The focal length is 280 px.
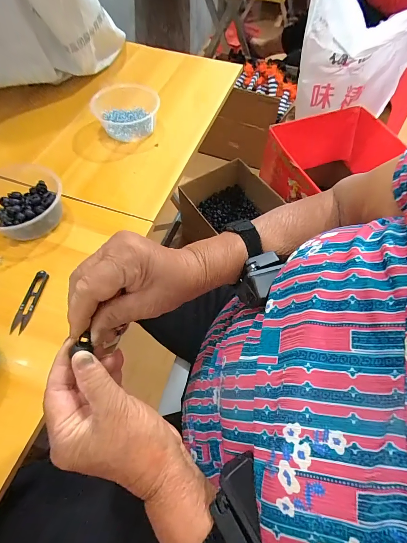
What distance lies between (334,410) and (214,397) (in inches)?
5.47

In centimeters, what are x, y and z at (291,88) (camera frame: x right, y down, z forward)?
(35.2, -72.2, 116.5)

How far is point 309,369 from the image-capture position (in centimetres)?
17.7

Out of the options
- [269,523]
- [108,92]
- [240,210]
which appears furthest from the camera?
[240,210]

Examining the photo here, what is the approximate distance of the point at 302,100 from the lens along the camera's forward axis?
39.46 inches

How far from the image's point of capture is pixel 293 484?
0.15 metres

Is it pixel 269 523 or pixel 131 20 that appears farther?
pixel 131 20

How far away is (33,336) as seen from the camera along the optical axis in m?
0.41

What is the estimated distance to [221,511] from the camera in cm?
18.3

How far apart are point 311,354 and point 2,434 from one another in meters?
0.39

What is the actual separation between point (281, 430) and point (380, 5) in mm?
1535

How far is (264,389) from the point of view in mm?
209

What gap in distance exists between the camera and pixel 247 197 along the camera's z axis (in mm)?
1055

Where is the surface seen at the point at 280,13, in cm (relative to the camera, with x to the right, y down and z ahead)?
(53.7, -175.8, 204.9)

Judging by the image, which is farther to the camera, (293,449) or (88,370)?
(88,370)

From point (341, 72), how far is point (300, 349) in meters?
1.06

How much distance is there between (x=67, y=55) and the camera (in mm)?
668

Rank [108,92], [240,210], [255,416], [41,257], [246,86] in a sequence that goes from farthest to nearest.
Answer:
1. [246,86]
2. [240,210]
3. [108,92]
4. [41,257]
5. [255,416]

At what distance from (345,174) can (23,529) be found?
1378mm

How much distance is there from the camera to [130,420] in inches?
7.70

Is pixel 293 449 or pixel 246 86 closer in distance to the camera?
pixel 293 449

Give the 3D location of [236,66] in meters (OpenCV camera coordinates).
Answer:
(0.091, -0.557, 0.810)

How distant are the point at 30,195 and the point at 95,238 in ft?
0.49
